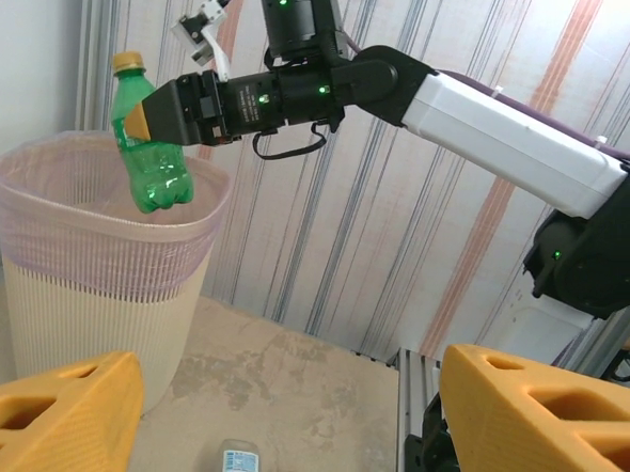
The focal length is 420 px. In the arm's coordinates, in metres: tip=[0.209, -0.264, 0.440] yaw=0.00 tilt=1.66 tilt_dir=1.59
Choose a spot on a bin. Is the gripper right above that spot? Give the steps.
Bin: pixel (107, 269)
Where the gripper would land: below the picture
Error right in the picture ~ -0.148 m
Error up in the picture ~ 0.298 m
Picture right, in the arm's axes = (cos(yaw), sin(yaw)) = (cos(0.00), sin(0.00)) = (1.000, 0.000)
Picture up, in the arm's axes = (-sin(yaw), cos(yaw)) = (0.000, 1.000)
Move = error right * picture right + error up * picture up = -0.148 * (1.000, 0.000) + 0.298 * (0.000, 1.000) = (-0.148, 0.298) m
Target = tip + move = (0.209, -0.264) + (-0.148, 0.298) = (0.061, 0.034) m
Distance to move = sqrt((-0.148)**2 + 0.298**2) = 0.333 m
Lined up (within 0.02 m)? 0.333 >= 0.02, so no
